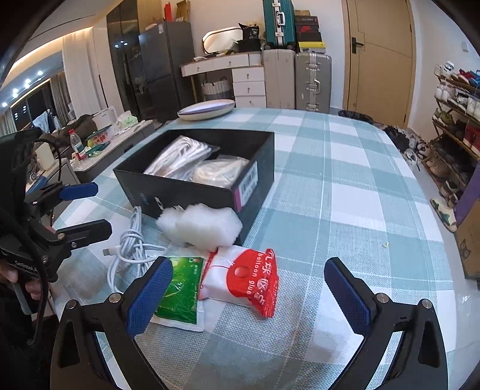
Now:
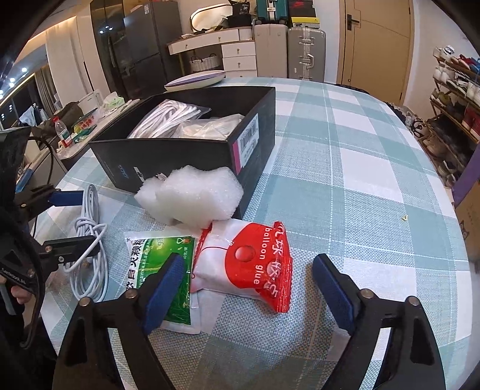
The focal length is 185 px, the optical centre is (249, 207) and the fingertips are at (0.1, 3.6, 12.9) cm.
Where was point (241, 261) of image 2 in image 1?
[238, 277]
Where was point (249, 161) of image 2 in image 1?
[249, 200]
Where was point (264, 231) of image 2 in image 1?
[257, 255]
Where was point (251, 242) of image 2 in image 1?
[247, 263]
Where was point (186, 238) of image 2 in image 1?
[197, 258]
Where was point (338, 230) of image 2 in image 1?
[321, 256]
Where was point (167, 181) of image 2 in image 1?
[185, 214]
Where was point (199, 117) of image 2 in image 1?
[210, 155]
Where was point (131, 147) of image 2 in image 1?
[153, 181]
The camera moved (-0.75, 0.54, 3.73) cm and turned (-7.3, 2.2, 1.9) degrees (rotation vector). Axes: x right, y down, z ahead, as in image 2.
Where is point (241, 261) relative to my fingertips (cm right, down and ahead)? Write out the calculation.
Same point in image 1: (238, 277)
Lens distortion: small
With the camera's turn undone = (238, 277) rotated by (7.3, -2.2, -1.9) degrees = (233, 252)
Disparity in y = 252 - 261 = -9 px, too small to triangulate
Depth by eye ≈ 10.5 cm
Right of the camera = (x - centre x) * depth / focal length = (241 - 249) * 10.5 / 185 = -0.5 cm
Down from the camera = (y - centre y) * depth / focal length = (261 - 207) * 10.5 / 185 = 3.1 cm
Offset = (right, down, depth) - fingertips = (-0.5, 3.1, 10.5) - (0.1, 3.6, 12.9) = (-0.6, -0.5, -2.4) cm
Would closing now pinch that exact spot? maybe
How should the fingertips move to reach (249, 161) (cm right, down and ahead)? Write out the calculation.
Same point in image 1: (249, 200)
Lens distortion: too large to triangulate
Depth by eye ≈ 13.3 cm
Right of the camera = (x - centre x) * depth / focal length = (249 - 249) * 13.3 / 185 = 0.0 cm
Down from the camera = (y - centre y) * depth / focal length = (161 - 207) * 13.3 / 185 = -3.3 cm
Offset = (right, down, depth) - fingertips = (0.0, -3.3, 13.3) - (0.1, 3.6, 12.9) = (-0.1, -6.9, 0.4) cm
Would closing now pinch that exact spot? no
